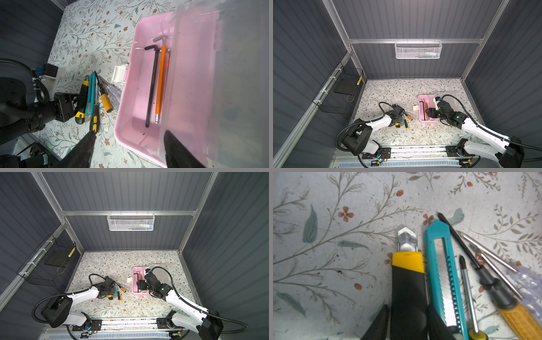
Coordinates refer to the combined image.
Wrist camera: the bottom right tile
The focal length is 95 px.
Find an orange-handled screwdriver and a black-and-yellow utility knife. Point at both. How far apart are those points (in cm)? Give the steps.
Orange-handled screwdriver: at (517, 317), depth ≈ 8.6 cm
Black-and-yellow utility knife: at (407, 280), depth ≈ 8.4 cm
Offset across the image ≈ 10.5 cm
Depth offset = 8.6 - 8.4 = 0.2 cm
Straight-line distance = √(offset across the image² + depth offset²) = √(10.5² + 0.2²) = 10.5 cm
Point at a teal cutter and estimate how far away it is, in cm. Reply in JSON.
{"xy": [440, 259], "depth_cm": 9.9}
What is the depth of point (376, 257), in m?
0.097
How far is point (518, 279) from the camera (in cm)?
10.5
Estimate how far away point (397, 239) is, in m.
0.098
